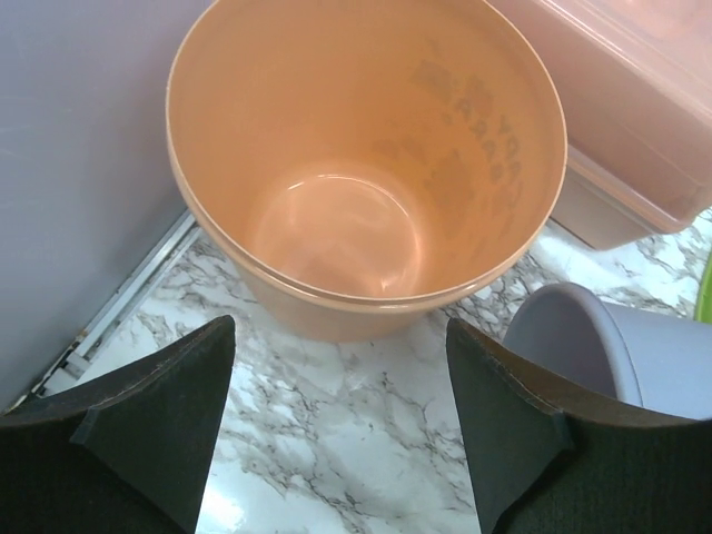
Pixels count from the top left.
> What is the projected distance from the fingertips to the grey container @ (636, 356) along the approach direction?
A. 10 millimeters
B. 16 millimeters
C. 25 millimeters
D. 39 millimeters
D. 39 millimeters
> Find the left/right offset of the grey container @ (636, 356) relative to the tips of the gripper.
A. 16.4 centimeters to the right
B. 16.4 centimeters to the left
A. 16.4 centimeters to the right
